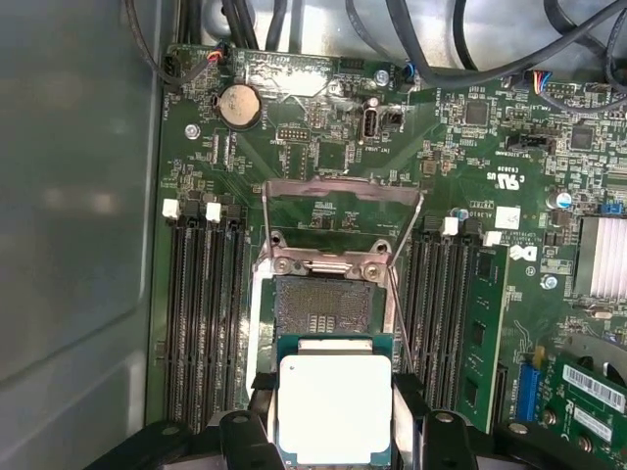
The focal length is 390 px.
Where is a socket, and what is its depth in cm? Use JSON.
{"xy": [322, 313], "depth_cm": 20.5}
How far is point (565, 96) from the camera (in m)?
0.20
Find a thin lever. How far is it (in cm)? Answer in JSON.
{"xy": [405, 339], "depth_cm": 20.7}
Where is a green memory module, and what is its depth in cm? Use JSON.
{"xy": [485, 334], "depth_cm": 18.7}
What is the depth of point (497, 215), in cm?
20.7
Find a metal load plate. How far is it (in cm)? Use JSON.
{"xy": [343, 210], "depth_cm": 20.5}
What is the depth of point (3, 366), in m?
0.11
